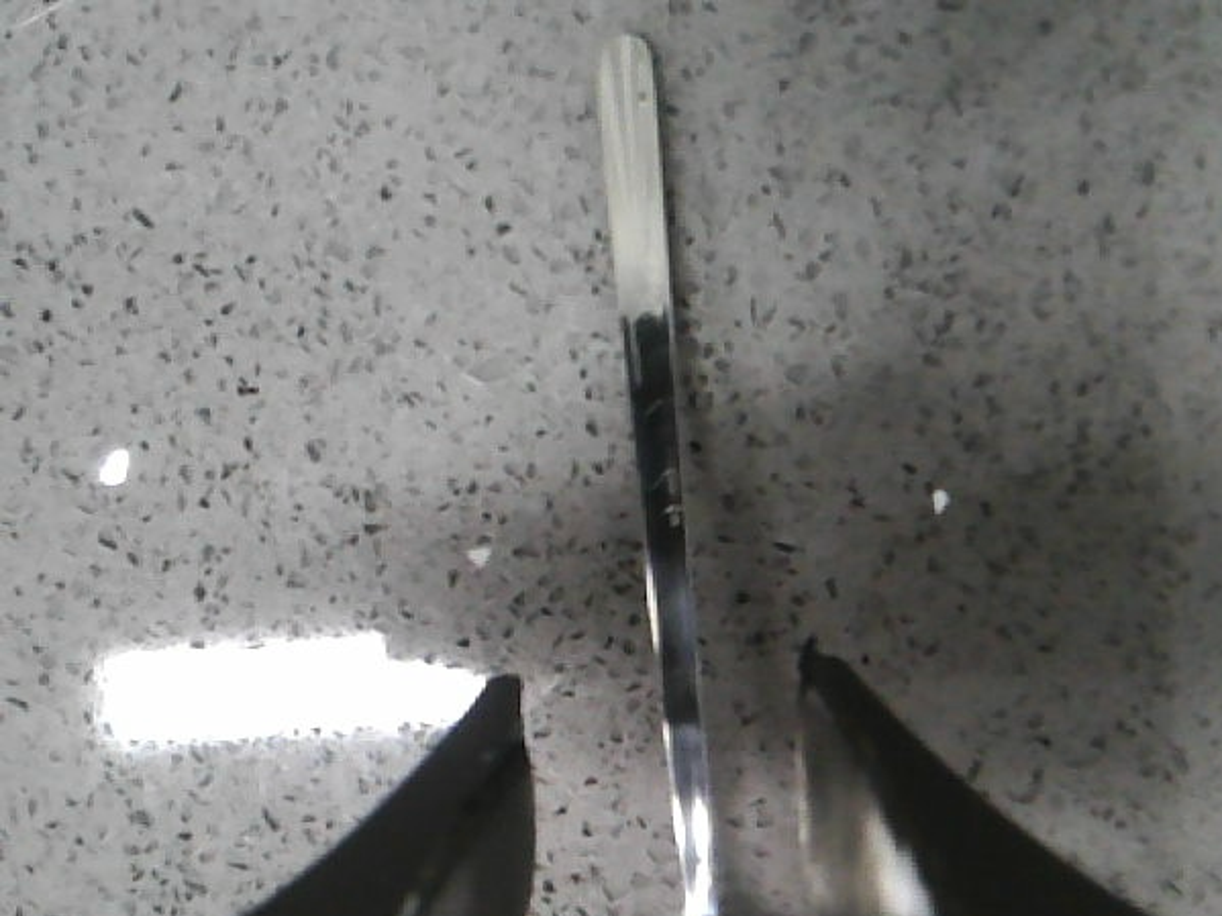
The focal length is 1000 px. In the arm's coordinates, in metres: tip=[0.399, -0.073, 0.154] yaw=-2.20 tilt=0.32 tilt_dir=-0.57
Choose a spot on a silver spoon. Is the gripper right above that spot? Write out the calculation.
Silver spoon: at (627, 90)
Where the gripper would land: (674, 659)
Offset right in the picture ~ -0.006 m
Offset up in the picture ~ 0.087 m
Picture right, in the arm's axes = (cos(yaw), sin(yaw)) = (cos(-2.20), sin(-2.20)) = (-0.589, -0.808)
Picture up, in the arm's axes = (-sin(yaw), cos(yaw)) = (0.808, -0.589)
Move = offset right * picture right + offset up * picture up = -0.006 * (-0.589, -0.808) + 0.087 * (0.808, -0.589) = (0.074, -0.046) m
Goal = tip + move = (0.399, -0.073) + (0.074, -0.046) = (0.473, -0.119) m
Length of the move = sqrt(0.074**2 + (-0.046)**2) = 0.087 m
Lined up (within 0.02 m)? 0.087 >= 0.02, so no
